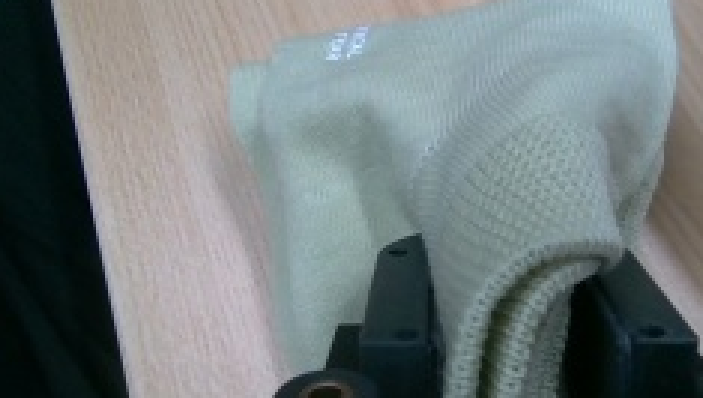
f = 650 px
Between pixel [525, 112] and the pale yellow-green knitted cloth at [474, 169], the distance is 1.0 cm.
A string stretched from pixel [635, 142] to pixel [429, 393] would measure 4.8 cm.
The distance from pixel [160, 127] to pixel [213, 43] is 2.7 cm.
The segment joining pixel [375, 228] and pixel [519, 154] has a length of 3.6 cm.
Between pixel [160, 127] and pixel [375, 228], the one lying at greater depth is pixel [160, 127].
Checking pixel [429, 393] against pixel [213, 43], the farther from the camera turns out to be pixel [213, 43].
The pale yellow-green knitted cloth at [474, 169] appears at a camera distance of 8.2 cm.
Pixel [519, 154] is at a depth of 7.9 cm.
